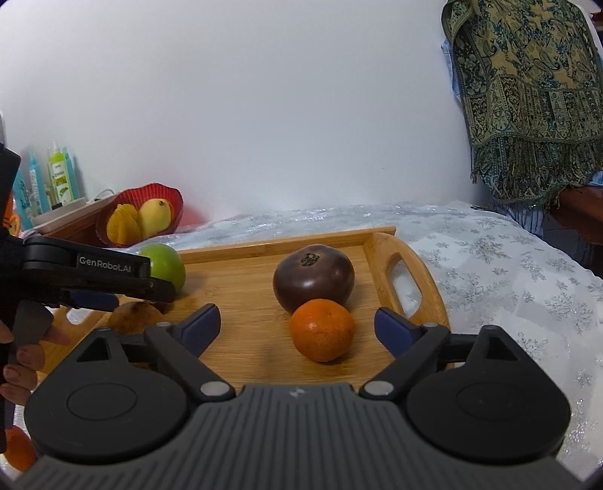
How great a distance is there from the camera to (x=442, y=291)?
235 mm

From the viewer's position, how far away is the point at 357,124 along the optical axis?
1.984 feet

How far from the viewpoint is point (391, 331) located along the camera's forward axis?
0.112 meters

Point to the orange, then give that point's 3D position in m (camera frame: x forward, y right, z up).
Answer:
(322, 330), at (0.164, 0.015, -0.054)

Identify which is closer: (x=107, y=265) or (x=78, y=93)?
(x=107, y=265)

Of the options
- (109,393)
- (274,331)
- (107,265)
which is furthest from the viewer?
(274,331)

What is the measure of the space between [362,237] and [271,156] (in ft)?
1.308

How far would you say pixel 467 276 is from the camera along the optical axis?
249 millimetres

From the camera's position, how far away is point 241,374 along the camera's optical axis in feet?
0.577

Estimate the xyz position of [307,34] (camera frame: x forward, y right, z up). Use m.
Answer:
(0.531, 0.020, 0.486)

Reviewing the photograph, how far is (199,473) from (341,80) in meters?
0.685

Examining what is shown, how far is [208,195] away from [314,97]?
14.25 inches

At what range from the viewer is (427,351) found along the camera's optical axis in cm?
7.3

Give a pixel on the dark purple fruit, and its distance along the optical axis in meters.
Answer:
(314, 277), 0.207 meters

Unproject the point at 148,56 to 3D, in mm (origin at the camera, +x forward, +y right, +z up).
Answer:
(560, -410, 503)

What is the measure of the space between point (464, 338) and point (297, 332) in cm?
11.0

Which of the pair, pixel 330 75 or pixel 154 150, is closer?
pixel 330 75

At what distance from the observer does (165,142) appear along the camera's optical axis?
651 mm

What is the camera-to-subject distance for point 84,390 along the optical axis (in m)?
0.044
